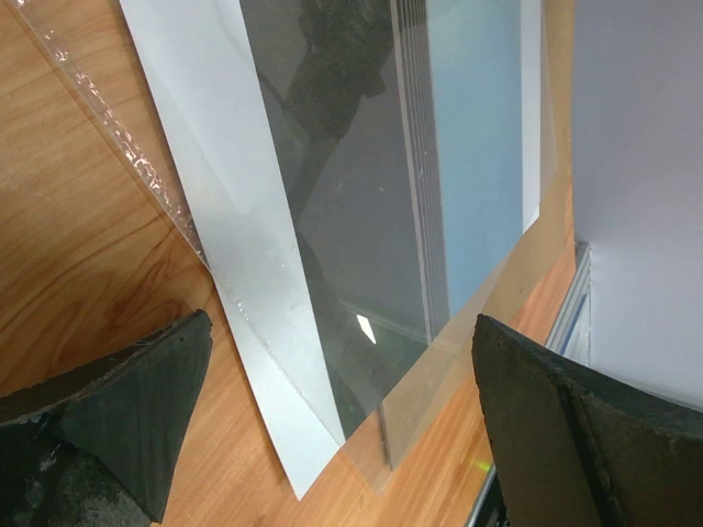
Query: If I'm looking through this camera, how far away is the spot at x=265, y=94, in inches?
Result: Depth: 5.9 in.
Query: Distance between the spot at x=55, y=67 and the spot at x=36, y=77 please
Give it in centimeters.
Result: approx 0.5 cm
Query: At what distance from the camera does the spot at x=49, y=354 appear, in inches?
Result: Close to 4.5 in.
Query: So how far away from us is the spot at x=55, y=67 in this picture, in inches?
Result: It's about 4.1 in away.
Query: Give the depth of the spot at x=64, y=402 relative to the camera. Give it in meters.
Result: The camera is 0.076 m from the spot at x=64, y=402.
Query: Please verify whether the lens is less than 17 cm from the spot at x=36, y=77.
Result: Yes.
